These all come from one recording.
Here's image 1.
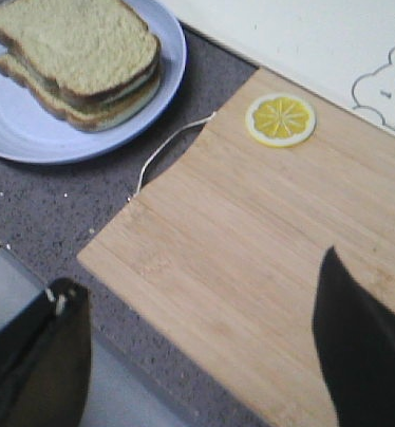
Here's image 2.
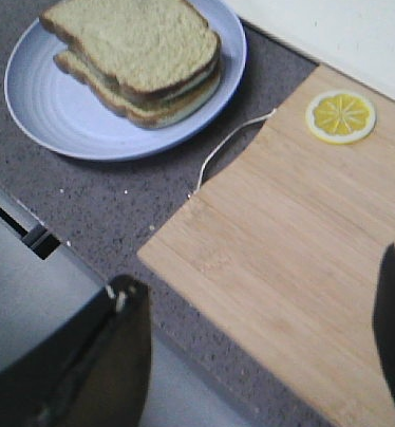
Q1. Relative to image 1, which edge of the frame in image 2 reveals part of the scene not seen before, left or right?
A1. Left

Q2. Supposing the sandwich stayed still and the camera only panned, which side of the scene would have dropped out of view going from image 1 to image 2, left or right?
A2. Right

